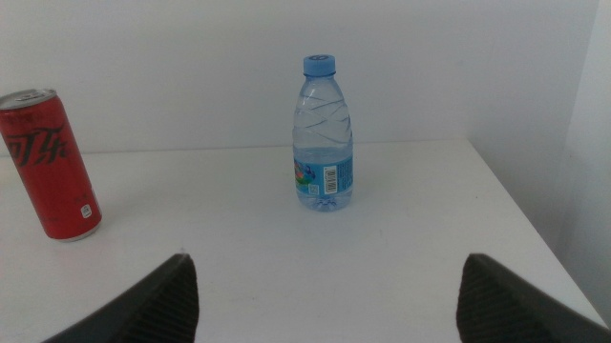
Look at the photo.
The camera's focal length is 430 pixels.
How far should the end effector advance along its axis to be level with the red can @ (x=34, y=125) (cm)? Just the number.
28.3
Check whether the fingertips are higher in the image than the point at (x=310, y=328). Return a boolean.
true
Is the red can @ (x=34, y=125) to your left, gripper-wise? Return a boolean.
true
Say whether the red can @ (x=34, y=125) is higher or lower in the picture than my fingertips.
higher
